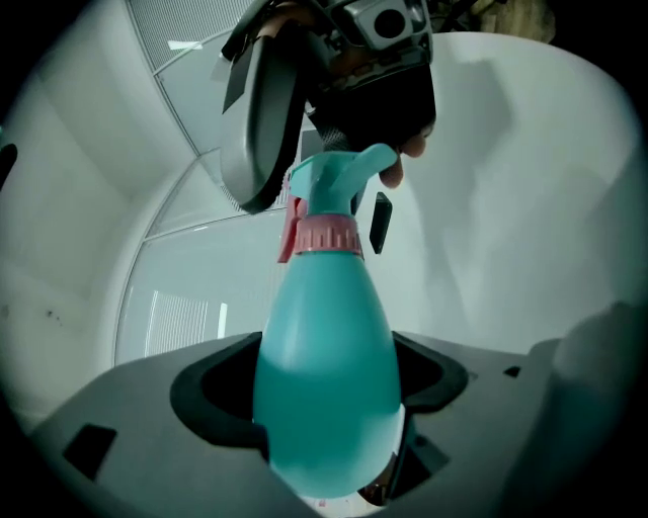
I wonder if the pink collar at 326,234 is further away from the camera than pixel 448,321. no
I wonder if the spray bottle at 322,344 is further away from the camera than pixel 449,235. no
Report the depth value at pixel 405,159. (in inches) About 8.2 inches.
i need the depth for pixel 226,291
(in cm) 59.7 centimetres.
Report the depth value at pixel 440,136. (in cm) Roughly 12.1 centimetres.
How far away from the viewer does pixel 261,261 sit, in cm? Looks like 64.0 centimetres.
